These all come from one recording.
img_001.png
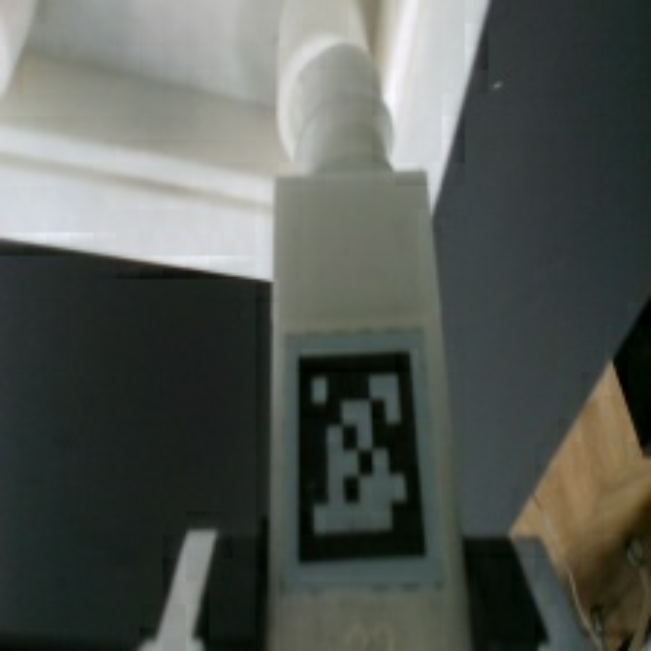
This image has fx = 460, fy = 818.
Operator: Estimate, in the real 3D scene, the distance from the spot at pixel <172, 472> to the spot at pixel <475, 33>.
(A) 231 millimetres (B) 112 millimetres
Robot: (A) 231 millimetres
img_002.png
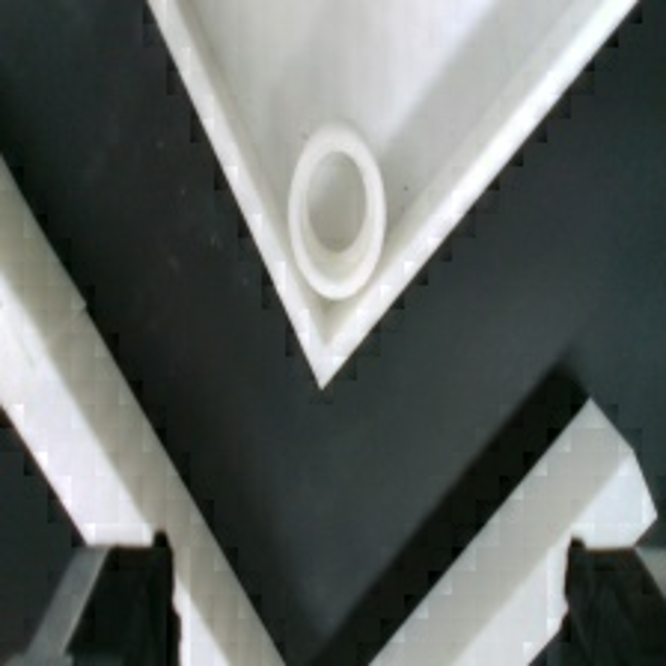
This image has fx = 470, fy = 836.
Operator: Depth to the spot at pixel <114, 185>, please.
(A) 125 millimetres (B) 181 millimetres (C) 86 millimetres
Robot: (B) 181 millimetres
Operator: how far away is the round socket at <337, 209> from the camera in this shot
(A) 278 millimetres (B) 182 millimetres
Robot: (B) 182 millimetres
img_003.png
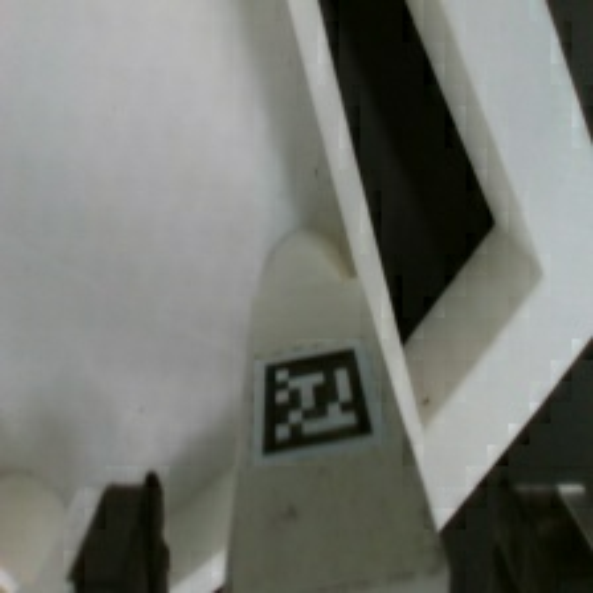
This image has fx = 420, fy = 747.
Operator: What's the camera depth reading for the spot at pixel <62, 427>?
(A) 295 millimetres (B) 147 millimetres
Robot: (B) 147 millimetres
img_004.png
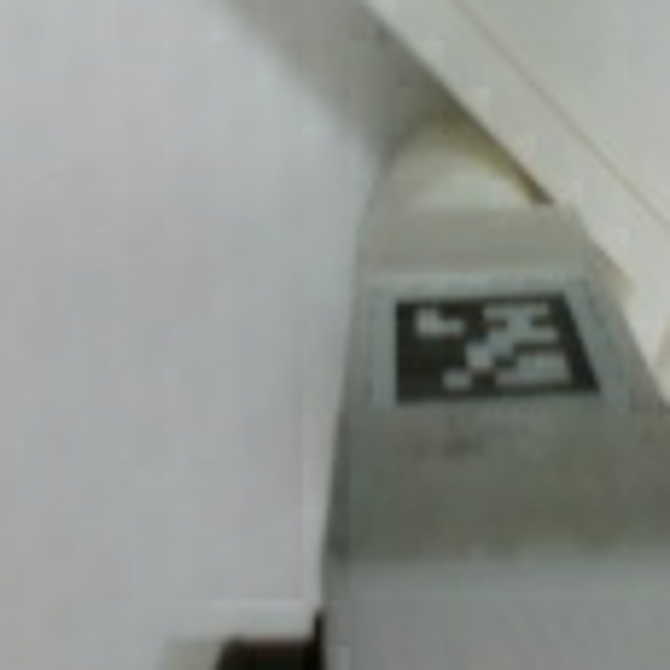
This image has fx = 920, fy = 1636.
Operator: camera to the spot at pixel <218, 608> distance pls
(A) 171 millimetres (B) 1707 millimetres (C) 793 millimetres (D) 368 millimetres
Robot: (A) 171 millimetres
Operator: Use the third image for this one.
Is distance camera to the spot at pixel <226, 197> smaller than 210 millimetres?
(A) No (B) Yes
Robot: (B) Yes
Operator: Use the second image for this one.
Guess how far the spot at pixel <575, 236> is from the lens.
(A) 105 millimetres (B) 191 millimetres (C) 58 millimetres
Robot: (B) 191 millimetres
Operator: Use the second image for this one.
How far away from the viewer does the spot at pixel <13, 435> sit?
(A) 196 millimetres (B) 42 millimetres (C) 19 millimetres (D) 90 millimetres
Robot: (A) 196 millimetres
